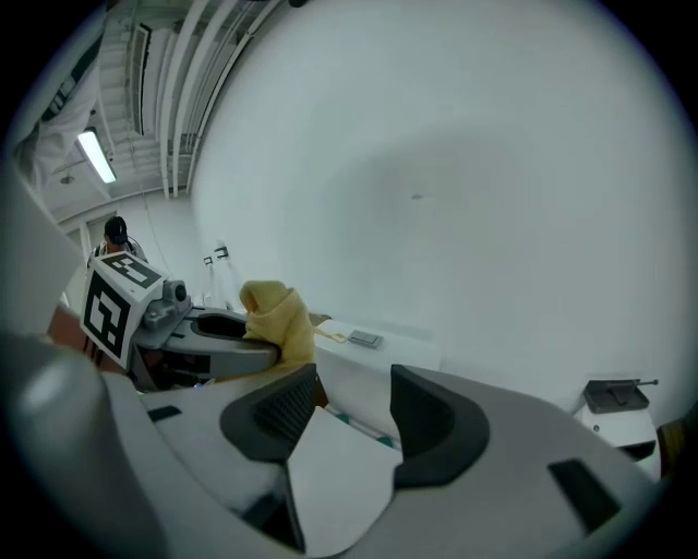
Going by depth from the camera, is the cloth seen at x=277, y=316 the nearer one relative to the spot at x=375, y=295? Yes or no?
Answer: Yes
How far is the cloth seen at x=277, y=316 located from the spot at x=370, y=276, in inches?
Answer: ~15.9 in
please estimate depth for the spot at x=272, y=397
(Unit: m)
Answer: I'd say 0.055 m.
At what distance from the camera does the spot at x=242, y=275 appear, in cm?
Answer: Looks like 127.6 cm.
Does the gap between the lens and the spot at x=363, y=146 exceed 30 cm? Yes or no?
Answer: Yes
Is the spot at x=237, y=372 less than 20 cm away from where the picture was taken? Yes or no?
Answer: Yes
